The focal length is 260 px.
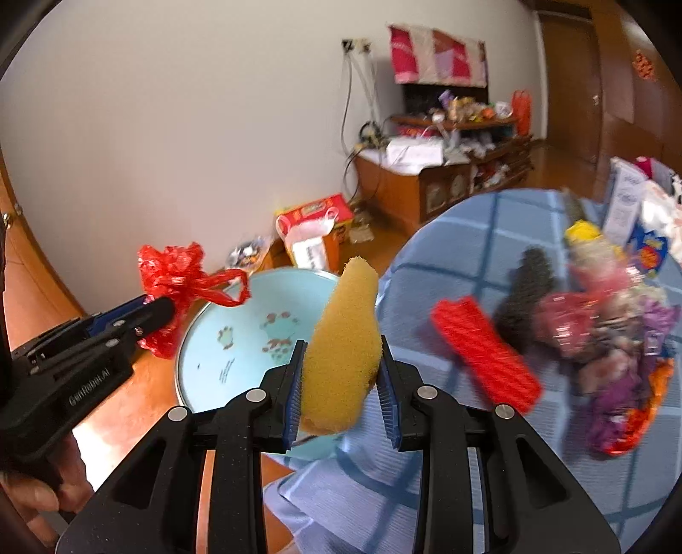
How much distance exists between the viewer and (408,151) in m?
0.988

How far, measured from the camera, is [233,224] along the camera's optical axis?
123.7 cm

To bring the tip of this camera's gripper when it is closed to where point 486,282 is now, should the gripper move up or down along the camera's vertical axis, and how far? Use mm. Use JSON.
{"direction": "up", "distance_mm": 34}

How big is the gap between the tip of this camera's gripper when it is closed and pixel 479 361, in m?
0.106

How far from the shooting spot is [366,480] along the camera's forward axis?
0.458ft

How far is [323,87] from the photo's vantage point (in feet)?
3.514

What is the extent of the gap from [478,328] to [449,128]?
124.8cm

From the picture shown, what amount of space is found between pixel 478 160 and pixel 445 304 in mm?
1363

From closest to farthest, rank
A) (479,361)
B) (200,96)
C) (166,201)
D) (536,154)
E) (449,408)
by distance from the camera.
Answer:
1. (449,408)
2. (479,361)
3. (200,96)
4. (166,201)
5. (536,154)

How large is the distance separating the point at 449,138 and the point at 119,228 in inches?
65.45

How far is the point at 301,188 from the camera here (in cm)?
132.1

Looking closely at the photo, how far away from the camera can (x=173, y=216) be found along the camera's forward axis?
1.050 meters

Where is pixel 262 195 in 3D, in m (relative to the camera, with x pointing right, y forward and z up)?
(-0.376, 1.236, 0.423)

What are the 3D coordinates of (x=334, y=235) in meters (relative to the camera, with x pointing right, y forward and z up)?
(-0.011, 1.086, 0.183)

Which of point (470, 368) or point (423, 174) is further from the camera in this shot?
point (423, 174)

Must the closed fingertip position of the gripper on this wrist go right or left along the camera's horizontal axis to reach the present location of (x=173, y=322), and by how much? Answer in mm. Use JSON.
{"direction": "left", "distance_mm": 113}

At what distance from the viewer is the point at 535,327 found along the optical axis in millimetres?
147

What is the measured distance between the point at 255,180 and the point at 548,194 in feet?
3.910

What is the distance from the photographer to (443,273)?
256 mm

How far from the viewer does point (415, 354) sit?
0.195 m

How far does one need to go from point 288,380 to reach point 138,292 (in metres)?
1.466

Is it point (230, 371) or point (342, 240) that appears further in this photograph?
point (342, 240)

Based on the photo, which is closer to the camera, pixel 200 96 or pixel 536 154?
pixel 200 96

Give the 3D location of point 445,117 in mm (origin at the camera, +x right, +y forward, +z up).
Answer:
(566, 1109, 854)

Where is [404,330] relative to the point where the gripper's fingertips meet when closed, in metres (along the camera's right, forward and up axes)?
(0.055, 0.086, -0.006)

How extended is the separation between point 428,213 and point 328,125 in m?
0.685

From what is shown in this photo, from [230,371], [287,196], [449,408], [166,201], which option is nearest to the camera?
[449,408]
